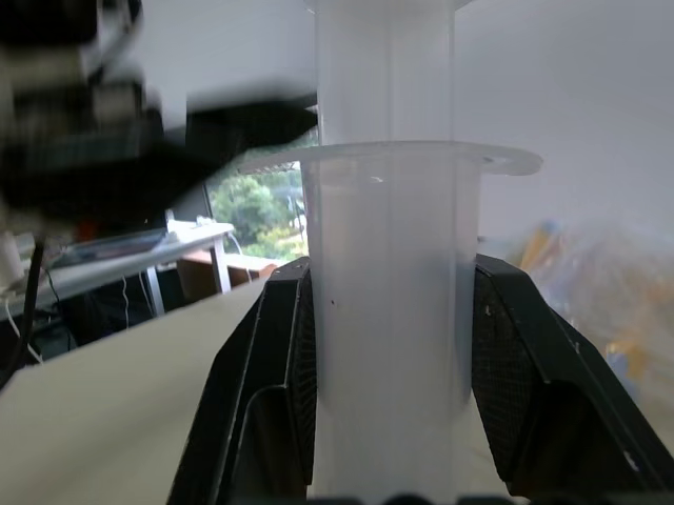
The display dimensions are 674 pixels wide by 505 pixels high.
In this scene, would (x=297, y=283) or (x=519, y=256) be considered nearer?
(x=297, y=283)

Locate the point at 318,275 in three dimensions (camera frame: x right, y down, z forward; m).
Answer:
(-0.003, 0.005, 0.085)

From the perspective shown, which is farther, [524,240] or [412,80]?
[524,240]

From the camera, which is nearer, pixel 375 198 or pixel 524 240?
pixel 375 198

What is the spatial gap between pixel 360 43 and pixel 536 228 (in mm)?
496

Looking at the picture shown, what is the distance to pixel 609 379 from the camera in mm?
58

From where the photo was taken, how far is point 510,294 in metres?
0.073

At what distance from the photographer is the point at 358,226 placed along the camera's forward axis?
7.8 cm

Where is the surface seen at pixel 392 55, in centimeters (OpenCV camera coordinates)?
(1.2, -3.8, 7.9)

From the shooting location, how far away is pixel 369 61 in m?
0.080

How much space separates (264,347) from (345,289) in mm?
21

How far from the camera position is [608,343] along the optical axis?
34.4cm

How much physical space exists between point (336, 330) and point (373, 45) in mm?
56

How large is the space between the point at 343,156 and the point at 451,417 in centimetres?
5.6

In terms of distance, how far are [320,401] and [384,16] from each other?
78mm

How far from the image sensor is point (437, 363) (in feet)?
0.263

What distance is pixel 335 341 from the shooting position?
84 mm

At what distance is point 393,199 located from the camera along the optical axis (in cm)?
7.5

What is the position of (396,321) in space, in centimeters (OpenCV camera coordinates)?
(1.2, 1.3, 7.9)

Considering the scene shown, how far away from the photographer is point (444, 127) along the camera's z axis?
8.3 centimetres
